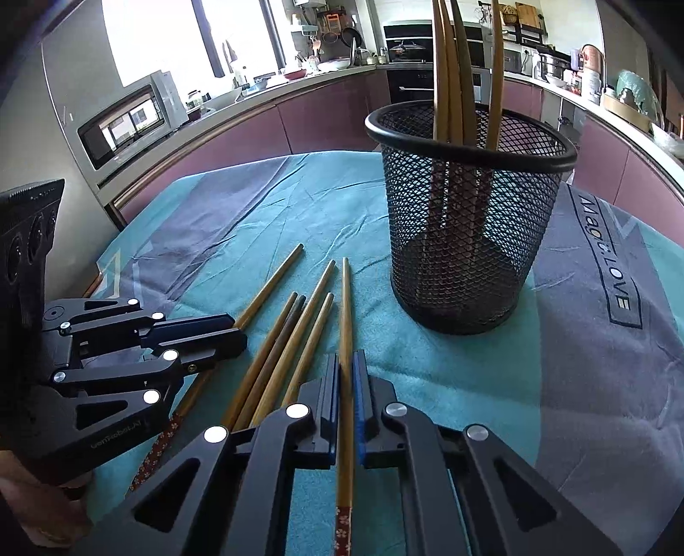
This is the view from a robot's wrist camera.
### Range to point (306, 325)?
14.7cm

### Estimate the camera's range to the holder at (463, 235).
8.7cm

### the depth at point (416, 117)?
10.6cm

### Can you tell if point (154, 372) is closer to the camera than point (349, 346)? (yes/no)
Yes

